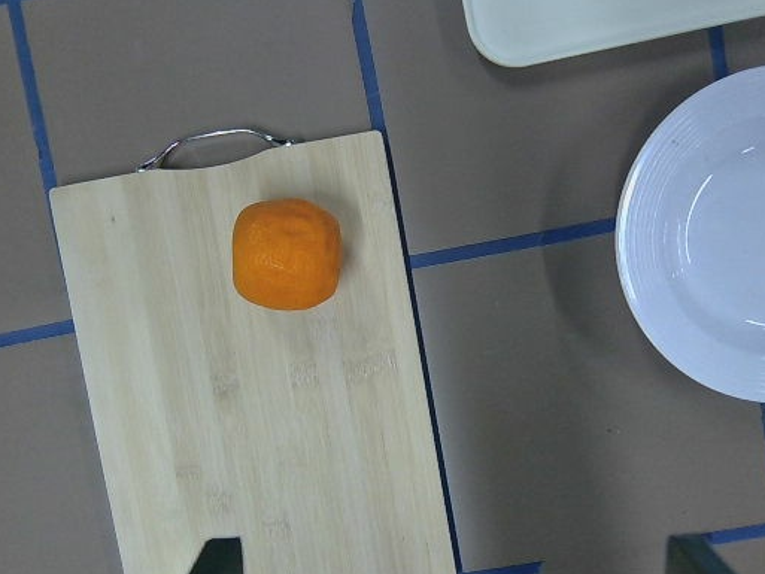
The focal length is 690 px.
> Is the statement 'the orange located at 287,240 is to the left of the gripper, as the camera sees it' false or true?
true
> Which border of the frame, left or right, lies furthest from the round plate located at 743,215?
left
